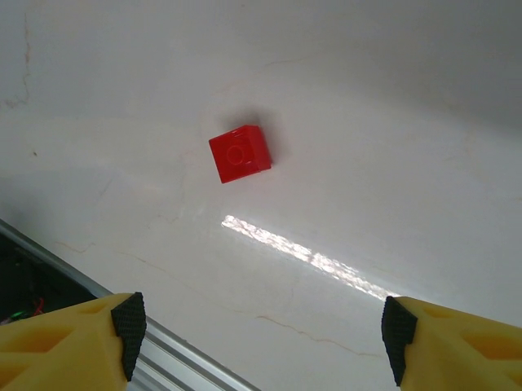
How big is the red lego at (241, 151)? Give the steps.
True span: about 3.8 cm
Edge pixels: (214, 160), (266, 144)
Span in pixels = sqrt((266 - 214)^2 + (160 - 144)^2) = 54 px
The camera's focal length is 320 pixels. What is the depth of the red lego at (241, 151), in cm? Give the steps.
Depth = focal length * true span / span in pixels = 320 * 3.8 / 54 = 22.5 cm
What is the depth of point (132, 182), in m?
0.287
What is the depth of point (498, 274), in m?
0.185
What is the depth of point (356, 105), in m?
0.200
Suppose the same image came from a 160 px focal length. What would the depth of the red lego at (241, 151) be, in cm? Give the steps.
Depth = focal length * true span / span in pixels = 160 * 3.8 / 54 = 11.3 cm
